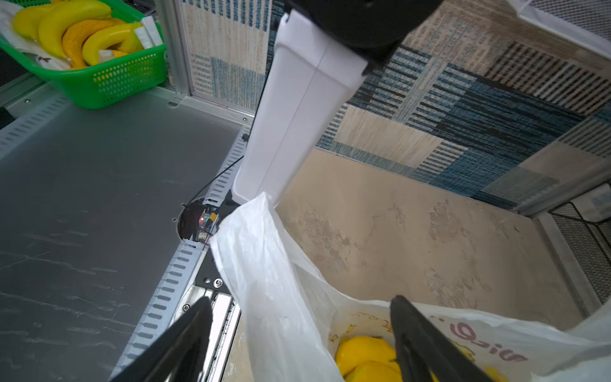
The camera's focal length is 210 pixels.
> Right or left: which way to slide the gripper toward the bag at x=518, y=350?
right
> How much further along its pointing direction must the tool tip go to reach the level of the bag, in cm?
6.0 centimetres
> Which way, up or down in the wrist camera picture, should the jaws move so they point straight at the bag?
down
